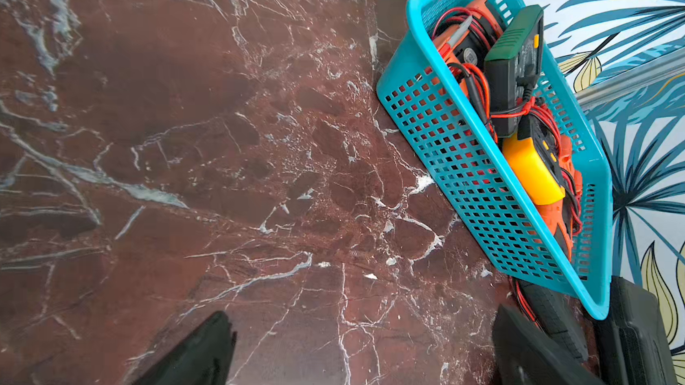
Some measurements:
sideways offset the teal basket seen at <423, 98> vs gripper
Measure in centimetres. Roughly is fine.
right: 6
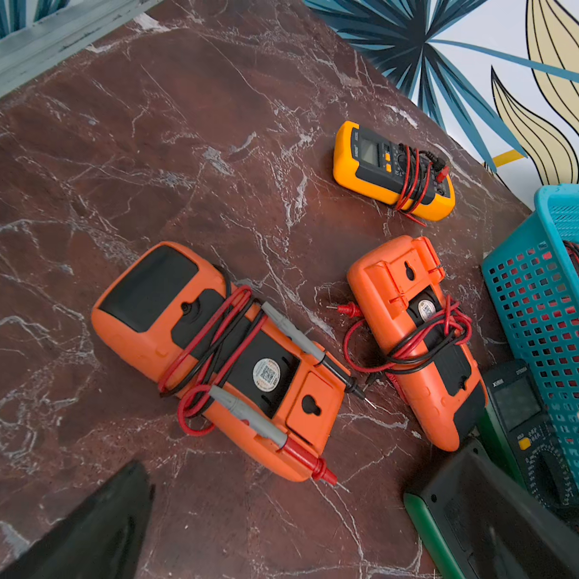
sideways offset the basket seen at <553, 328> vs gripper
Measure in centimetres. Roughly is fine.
right: 25
